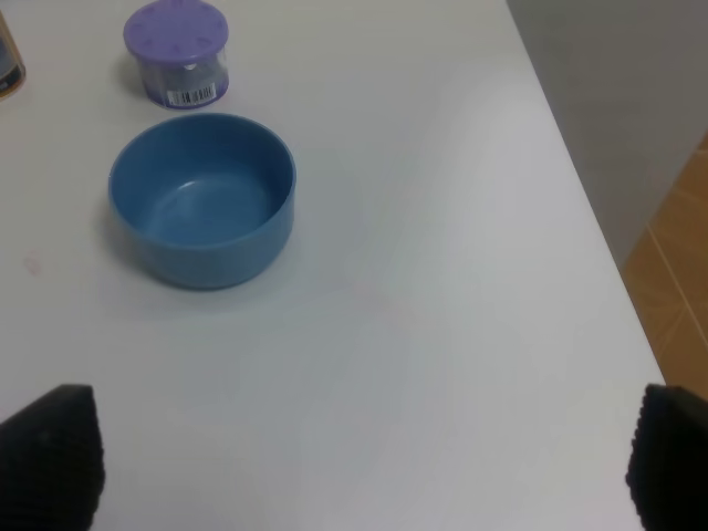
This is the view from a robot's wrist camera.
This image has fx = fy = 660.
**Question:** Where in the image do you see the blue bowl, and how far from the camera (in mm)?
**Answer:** [201, 199], 475 millimeters

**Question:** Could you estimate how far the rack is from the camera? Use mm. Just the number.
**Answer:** not visible

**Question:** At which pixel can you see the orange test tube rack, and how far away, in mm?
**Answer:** not in frame

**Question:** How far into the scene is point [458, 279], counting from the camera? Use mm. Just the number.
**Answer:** 448

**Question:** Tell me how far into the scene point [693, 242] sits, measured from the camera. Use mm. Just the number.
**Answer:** 1470

